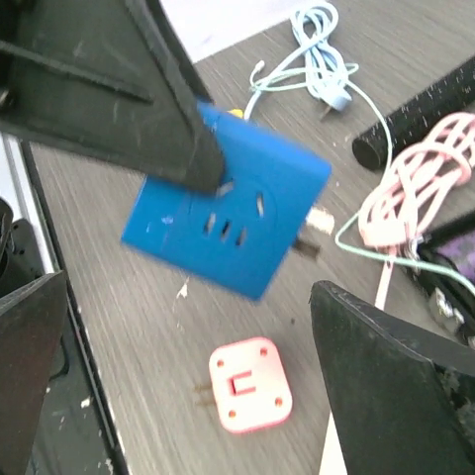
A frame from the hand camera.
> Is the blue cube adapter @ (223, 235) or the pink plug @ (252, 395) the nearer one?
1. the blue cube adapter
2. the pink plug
1
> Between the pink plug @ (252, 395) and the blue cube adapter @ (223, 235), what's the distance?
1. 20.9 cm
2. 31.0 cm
1
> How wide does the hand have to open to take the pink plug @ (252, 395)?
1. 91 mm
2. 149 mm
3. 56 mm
3
